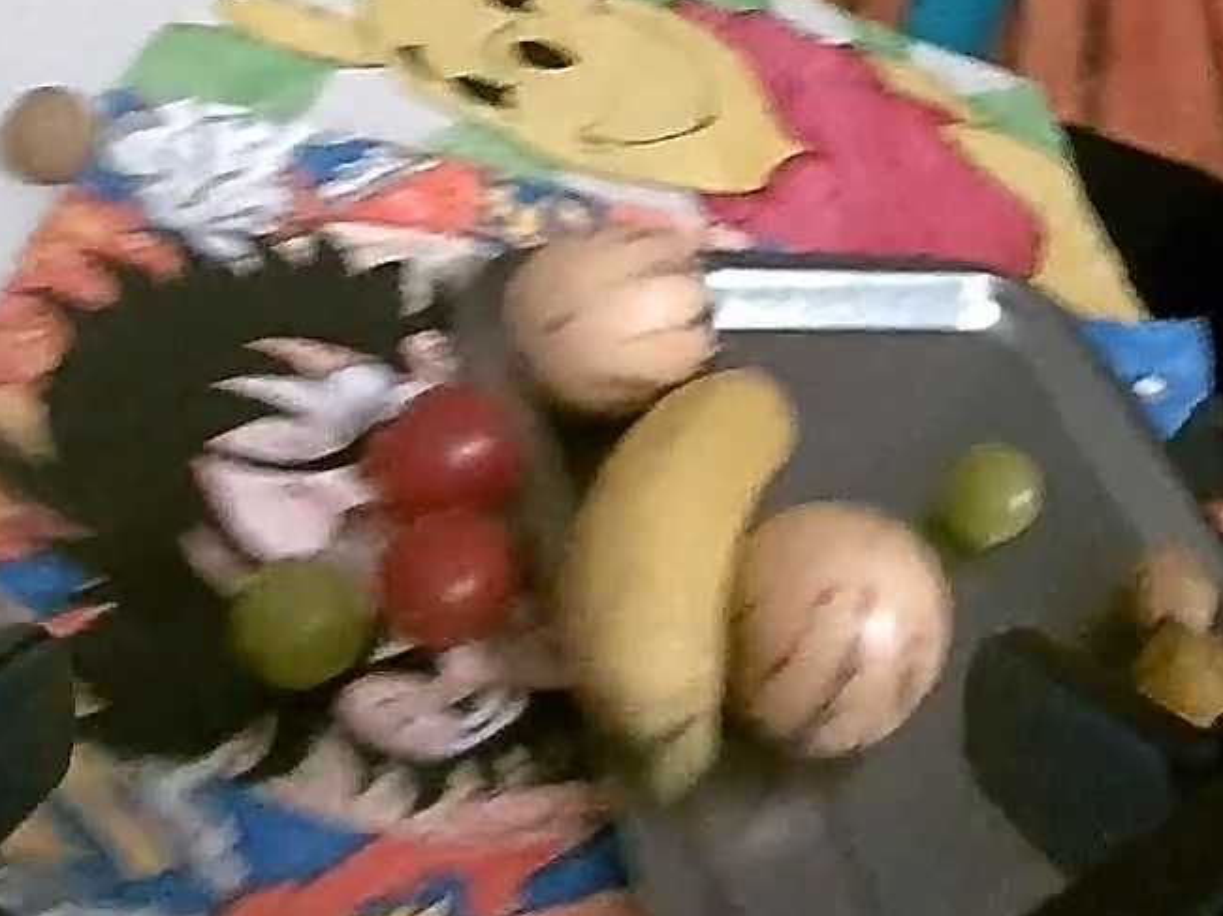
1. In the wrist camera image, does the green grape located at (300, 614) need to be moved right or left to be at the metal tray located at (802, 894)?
Right.
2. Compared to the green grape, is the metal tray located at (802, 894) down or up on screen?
Down.
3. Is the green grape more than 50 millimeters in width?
No.
